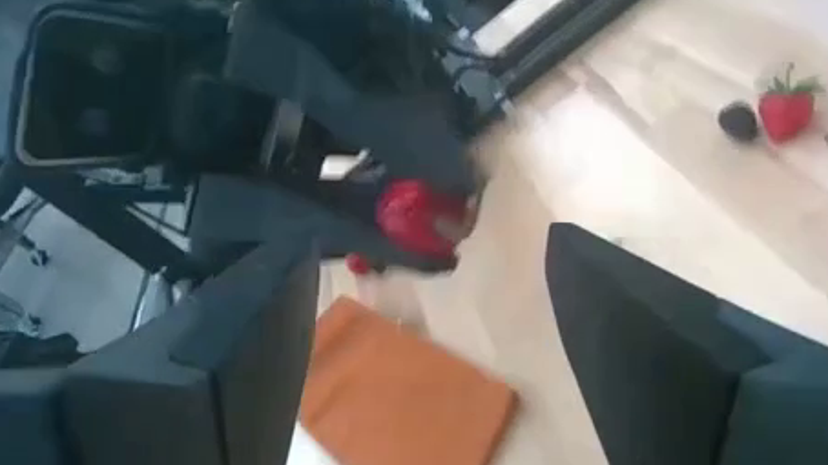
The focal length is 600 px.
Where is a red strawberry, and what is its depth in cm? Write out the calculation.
Pixel: (786, 99)
Edge pixels: (767, 133), (808, 78)
Apparent size = sqrt((808 - 767)**2 + (133 - 78)**2) = 69 px
Actual size ~ 4.4 cm
Depth = focal length * actual size / apparent size = 600 * 4.4 / 69 = 38.3 cm
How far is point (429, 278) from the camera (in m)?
0.546
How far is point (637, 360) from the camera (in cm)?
7.8
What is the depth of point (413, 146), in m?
0.146
